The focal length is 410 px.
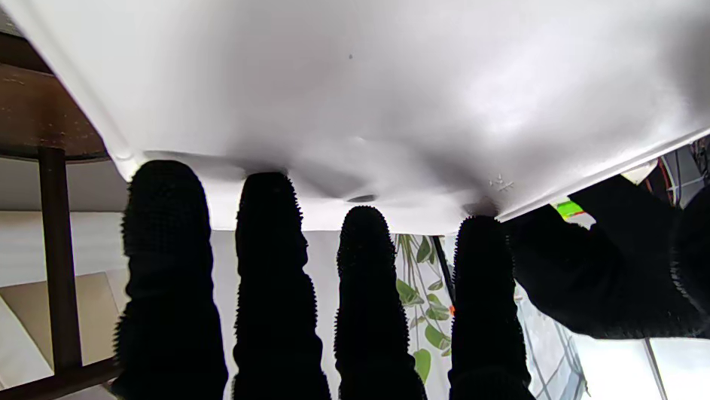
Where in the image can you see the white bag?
(388, 53)

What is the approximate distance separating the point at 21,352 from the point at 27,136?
0.829ft

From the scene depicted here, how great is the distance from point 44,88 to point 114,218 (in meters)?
0.314

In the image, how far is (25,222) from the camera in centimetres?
41.1

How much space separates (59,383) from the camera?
242 millimetres

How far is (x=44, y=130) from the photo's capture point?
0.247m

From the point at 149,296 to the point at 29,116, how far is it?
0.686 feet

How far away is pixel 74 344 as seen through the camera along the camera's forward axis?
0.260m

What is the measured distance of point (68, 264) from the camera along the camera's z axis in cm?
26.9

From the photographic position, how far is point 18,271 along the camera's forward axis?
1.308ft

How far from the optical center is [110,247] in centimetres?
47.1

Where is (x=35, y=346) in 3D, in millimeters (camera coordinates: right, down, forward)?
(-309, 142, 390)

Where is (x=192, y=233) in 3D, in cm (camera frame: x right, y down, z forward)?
(-3.7, 0.8, 9.3)

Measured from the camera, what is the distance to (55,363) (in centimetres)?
25.4

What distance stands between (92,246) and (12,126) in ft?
0.843
